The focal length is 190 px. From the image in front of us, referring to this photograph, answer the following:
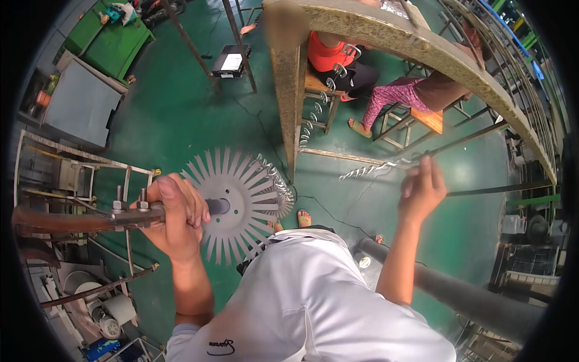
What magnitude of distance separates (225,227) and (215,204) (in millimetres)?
45

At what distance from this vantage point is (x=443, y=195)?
0.834 feet

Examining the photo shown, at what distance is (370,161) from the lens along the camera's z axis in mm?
1253

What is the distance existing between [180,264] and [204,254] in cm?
11.9

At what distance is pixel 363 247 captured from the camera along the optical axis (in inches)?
55.01

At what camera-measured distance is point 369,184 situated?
60.74 inches

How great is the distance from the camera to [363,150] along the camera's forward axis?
5.704 feet

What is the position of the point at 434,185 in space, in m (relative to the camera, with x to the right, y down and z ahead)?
(0.245, 0.010, 0.250)

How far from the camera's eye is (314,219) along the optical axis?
149.9cm

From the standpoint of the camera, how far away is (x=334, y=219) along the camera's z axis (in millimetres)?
1492

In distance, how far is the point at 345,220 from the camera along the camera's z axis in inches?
58.99

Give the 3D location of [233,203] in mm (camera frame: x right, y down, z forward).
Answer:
(-103, 43, 314)

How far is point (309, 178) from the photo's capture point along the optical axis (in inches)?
61.05

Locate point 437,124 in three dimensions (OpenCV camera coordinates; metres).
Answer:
(1.037, -0.394, 0.985)
